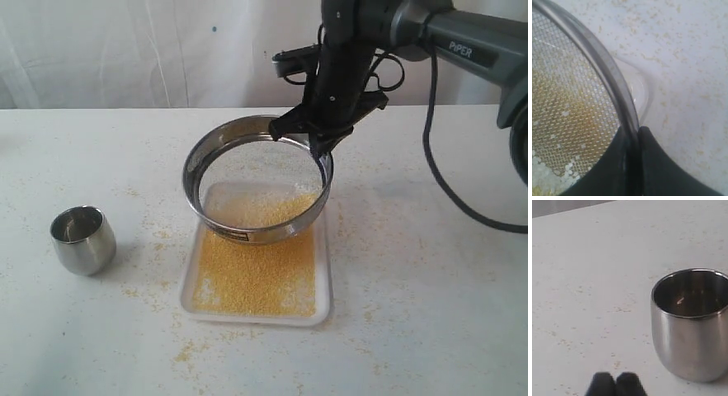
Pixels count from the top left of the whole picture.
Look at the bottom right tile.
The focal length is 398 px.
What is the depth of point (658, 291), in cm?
32.2
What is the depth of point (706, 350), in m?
0.294
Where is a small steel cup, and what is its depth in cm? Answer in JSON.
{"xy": [698, 326], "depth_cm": 28.2}
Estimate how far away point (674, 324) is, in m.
0.289
